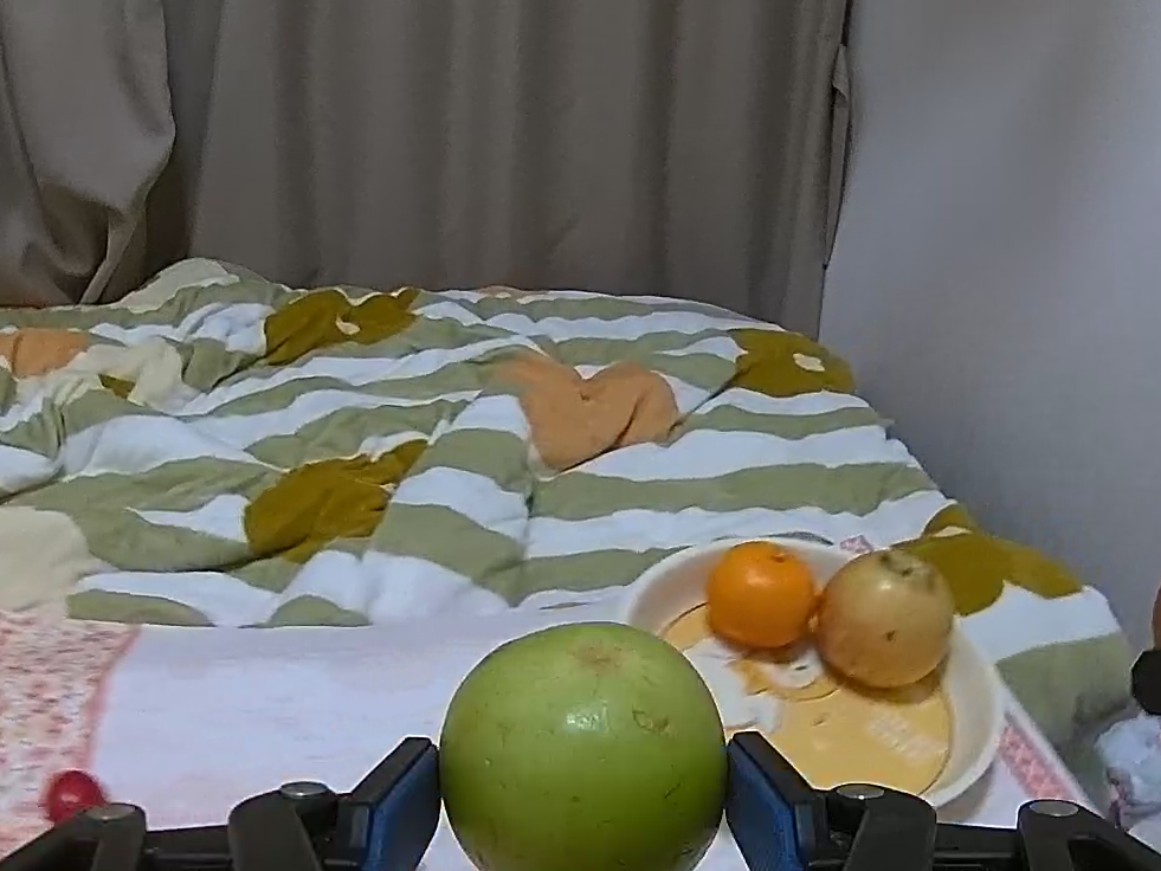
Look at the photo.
- the bowl at (666, 587) observed depth (cm): 47
- width of the orange fruit at (759, 592) in scene (cm): 6
